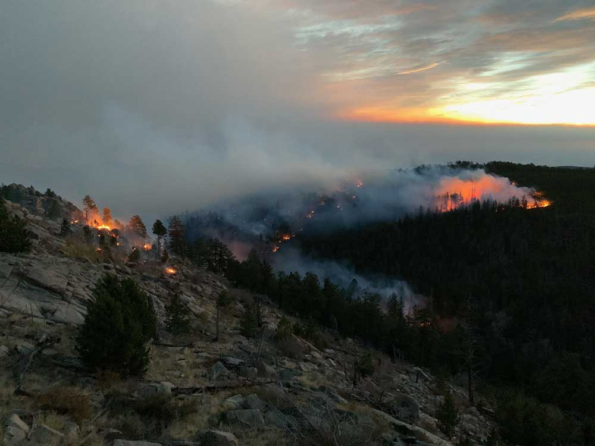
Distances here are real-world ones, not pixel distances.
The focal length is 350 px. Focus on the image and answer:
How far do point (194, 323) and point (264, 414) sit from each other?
20.3 metres

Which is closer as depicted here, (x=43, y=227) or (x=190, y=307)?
(x=190, y=307)

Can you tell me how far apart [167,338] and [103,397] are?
1284 centimetres

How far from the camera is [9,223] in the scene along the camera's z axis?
24844 mm

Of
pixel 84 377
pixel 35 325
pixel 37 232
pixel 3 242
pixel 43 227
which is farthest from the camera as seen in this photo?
pixel 43 227

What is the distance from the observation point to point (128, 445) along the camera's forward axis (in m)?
8.86

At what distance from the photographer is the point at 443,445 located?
13758 millimetres

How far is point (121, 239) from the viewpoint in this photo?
7469cm

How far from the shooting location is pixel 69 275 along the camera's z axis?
979 inches

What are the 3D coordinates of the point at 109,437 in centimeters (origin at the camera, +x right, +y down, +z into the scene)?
(-512, 585, 949)

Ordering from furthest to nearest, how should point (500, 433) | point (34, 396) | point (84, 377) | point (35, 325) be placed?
1. point (500, 433)
2. point (35, 325)
3. point (84, 377)
4. point (34, 396)

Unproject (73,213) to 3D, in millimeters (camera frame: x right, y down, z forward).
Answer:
(-50548, -2081, 78500)

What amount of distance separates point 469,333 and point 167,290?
3591 cm

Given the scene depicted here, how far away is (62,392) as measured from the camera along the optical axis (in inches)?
432

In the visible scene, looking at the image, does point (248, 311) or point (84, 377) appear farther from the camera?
point (248, 311)

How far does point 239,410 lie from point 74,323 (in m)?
11.5

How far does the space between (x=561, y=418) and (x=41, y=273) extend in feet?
185

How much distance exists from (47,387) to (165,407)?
12.6 ft

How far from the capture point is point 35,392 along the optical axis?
1070cm

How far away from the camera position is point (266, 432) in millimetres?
11609

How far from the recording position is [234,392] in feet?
49.6

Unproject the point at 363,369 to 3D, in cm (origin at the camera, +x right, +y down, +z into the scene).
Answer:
(613, 1356, 3216)

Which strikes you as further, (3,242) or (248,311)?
(248,311)
